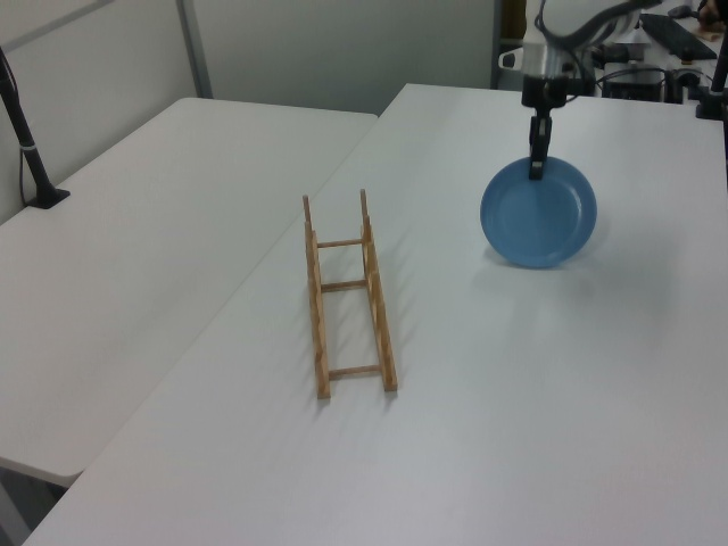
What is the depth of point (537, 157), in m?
1.21
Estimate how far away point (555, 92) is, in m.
1.16
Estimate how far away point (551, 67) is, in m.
1.13
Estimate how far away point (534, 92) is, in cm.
116.4
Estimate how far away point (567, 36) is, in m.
1.00
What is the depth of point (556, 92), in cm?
115.6
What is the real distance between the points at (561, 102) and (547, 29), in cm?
17.8
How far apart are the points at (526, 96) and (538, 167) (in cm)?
12.8
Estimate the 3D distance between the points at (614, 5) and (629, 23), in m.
0.12
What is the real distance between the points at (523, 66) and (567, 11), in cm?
17.8
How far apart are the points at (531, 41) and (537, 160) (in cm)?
20.3
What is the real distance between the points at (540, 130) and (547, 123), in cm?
1.9
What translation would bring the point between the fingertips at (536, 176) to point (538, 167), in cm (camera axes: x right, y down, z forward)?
-0.2, -1.3, -2.6
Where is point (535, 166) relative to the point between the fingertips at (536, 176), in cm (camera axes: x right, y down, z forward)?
-0.8, -1.5, -2.5
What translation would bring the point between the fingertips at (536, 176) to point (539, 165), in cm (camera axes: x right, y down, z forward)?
-0.1, -1.6, -2.8
